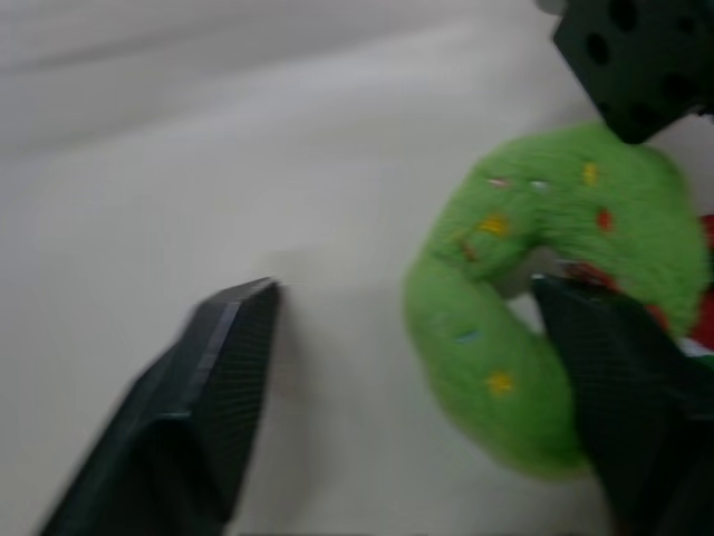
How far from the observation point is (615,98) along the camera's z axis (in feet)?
0.296

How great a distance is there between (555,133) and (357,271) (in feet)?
0.183

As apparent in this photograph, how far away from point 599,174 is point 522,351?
0.041 m

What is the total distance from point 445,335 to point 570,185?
0.139ft

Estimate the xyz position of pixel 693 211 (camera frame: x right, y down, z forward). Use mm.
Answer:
(72, -12, 92)

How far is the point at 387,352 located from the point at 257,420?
0.032 meters

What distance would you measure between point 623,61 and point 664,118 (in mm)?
14

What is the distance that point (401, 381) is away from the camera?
0.094 meters

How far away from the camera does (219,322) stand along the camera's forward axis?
7.2 centimetres

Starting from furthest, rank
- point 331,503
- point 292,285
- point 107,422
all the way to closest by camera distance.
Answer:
point 292,285
point 331,503
point 107,422

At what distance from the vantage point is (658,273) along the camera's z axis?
8.7cm

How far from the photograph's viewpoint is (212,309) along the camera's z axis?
76 mm

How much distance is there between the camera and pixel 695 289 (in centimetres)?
8.7

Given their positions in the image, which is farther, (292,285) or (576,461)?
(292,285)

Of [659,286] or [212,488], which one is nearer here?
[212,488]

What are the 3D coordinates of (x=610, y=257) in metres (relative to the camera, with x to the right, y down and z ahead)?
(0.053, -0.003, 0.091)

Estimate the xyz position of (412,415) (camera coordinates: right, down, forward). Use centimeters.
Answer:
(1.1, 3.0, 9.0)

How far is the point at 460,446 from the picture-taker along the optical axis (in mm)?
87

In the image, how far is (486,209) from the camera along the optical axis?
0.095m

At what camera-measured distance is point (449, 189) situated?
0.370ft

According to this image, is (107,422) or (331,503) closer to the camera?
(107,422)

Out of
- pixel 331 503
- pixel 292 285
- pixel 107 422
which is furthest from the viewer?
pixel 292 285
